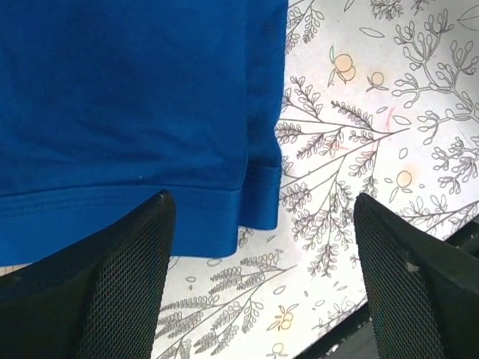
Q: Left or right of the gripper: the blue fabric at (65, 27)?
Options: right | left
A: left
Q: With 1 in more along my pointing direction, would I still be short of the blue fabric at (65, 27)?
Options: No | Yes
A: Yes
